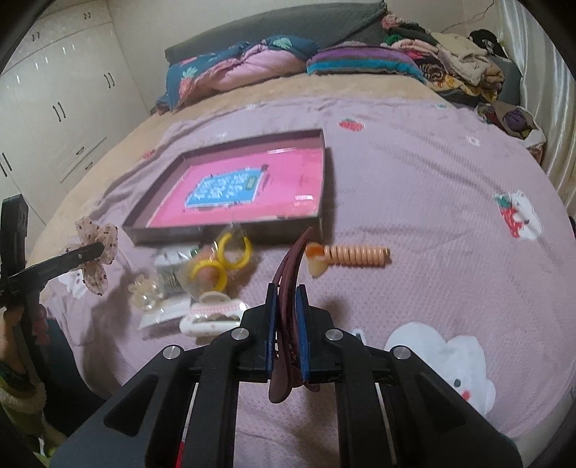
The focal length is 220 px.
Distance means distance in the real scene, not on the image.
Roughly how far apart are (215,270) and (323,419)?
163 millimetres

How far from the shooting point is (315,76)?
904 mm

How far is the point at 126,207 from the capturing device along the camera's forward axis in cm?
40.0

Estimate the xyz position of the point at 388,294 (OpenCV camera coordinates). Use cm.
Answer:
(9.2, 5.2, 17.9)

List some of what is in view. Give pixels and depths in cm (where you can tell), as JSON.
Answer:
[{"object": "maroon hair clip", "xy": [288, 273], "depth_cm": 12.5}, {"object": "pink liner", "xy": [225, 213], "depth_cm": 29.9}, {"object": "peach spiral hair tie", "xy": [353, 253]}, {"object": "bag", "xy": [223, 262], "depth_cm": 20.2}]

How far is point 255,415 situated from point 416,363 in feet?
0.498

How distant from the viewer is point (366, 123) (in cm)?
40.4

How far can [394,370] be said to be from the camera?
5.5cm

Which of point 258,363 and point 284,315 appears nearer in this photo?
point 258,363

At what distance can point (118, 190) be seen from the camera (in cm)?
42.7

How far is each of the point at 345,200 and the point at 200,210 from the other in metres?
0.209

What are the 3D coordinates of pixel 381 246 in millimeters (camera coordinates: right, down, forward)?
(97, 10, 211)

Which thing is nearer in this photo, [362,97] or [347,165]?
[347,165]

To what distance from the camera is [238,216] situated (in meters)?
0.288

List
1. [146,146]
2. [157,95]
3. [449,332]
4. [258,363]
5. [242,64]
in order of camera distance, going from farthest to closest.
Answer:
[157,95]
[242,64]
[146,146]
[449,332]
[258,363]

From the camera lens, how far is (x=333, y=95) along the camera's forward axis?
0.607 m

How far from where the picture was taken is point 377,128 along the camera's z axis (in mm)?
380

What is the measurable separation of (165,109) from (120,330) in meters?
1.631
